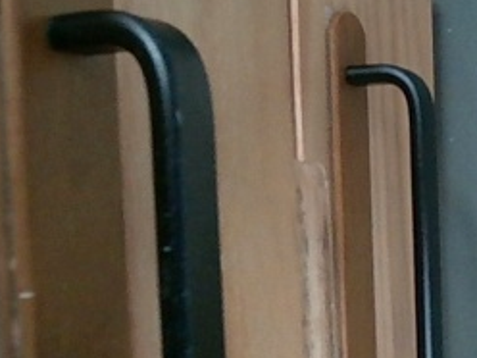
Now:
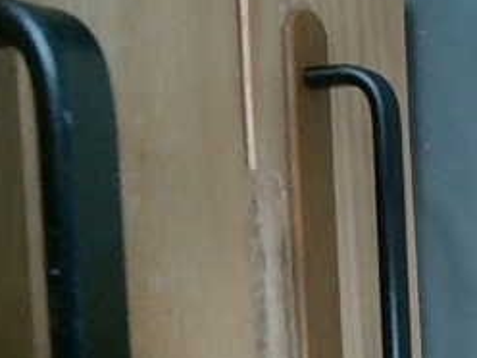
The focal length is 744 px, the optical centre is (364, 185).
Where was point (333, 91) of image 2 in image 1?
[370, 88]
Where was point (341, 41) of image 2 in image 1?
[377, 41]
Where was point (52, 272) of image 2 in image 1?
[164, 249]
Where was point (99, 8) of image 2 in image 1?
[175, 15]
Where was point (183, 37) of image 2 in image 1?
[244, 39]
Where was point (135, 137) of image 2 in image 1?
hidden
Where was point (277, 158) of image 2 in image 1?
[321, 151]
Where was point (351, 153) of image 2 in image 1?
[384, 146]
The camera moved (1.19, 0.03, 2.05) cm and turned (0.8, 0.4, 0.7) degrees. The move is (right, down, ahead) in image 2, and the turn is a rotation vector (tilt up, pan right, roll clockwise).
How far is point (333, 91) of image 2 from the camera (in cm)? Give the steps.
In image 1: (370, 88)
Lens distortion: small
Corrected for the turn = (370, 88) rotated by (-0.8, -0.4, -0.7) degrees = (364, 99)
Shift in x = 364 - 333 = 31 px
Pixels from centre = 364 - 364 = 0 px
Depth = (focal length * move right - pixels from centre * move ahead) / shift = (744 * 1.19 - 0 * 2.05) / 31 = (885.36 - 0) / 31 = 885.36 / 31 = 28.6 cm
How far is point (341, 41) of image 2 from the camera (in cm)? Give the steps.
In image 1: (377, 41)
Lens distortion: small
Corrected for the turn = (377, 41) rotated by (-0.8, -0.4, -0.7) degrees = (370, 52)
Shift in x = 370 - 341 = 29 px
Pixels from centre = 370 - 364 = 6 px
Depth = (focal length * move right - pixels from centre * move ahead) / shift = (744 * 1.19 - 6 * 2.05) / 29 = (885.36 - 12.3) / 29 = 873.06 / 29 = 30.1 cm
